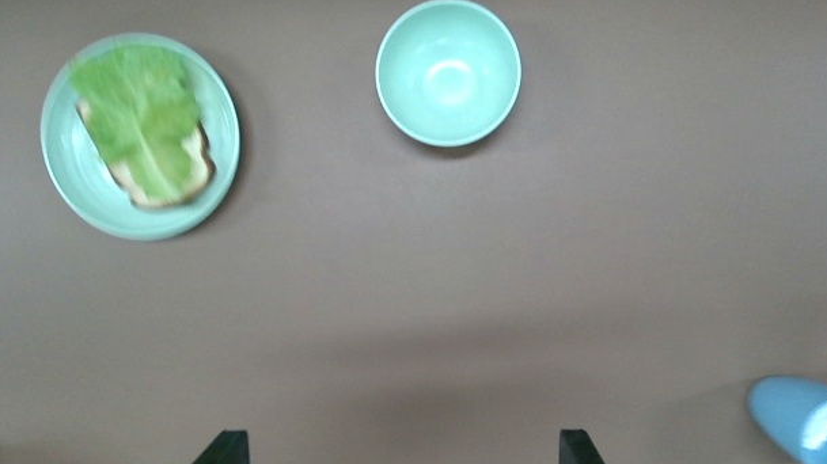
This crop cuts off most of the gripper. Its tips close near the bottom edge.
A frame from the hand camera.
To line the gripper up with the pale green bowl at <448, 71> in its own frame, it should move 20 mm right and 205 mm up.
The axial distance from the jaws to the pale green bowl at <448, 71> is 392 mm.
